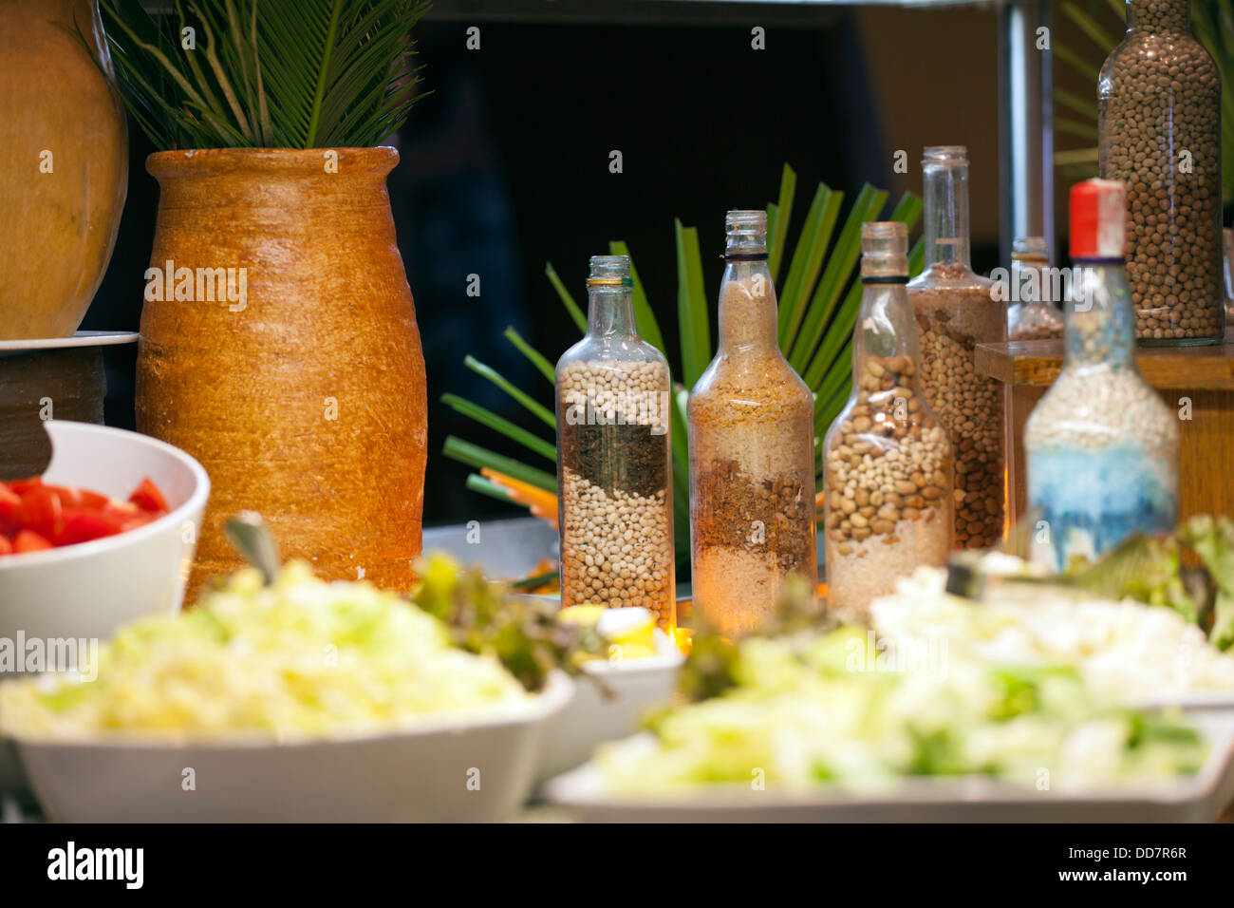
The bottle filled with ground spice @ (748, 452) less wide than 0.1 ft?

no

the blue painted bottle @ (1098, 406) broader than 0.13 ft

yes

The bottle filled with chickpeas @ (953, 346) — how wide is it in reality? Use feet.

0.2 ft

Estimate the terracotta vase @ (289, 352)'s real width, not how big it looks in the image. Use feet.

0.7 ft

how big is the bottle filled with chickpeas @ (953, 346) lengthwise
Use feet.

1.0 ft

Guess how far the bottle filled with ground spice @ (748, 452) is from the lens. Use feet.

5.0 ft

